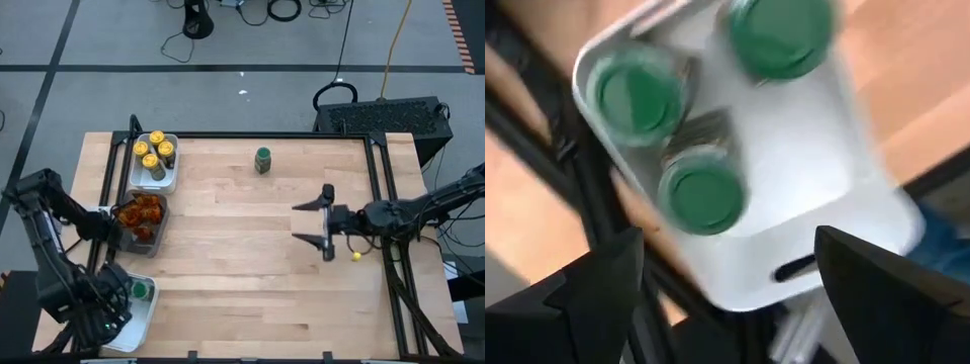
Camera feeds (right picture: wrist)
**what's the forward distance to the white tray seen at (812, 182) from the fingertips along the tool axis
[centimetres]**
roughly 15.8 cm

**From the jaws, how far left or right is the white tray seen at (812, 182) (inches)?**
3.4 in right

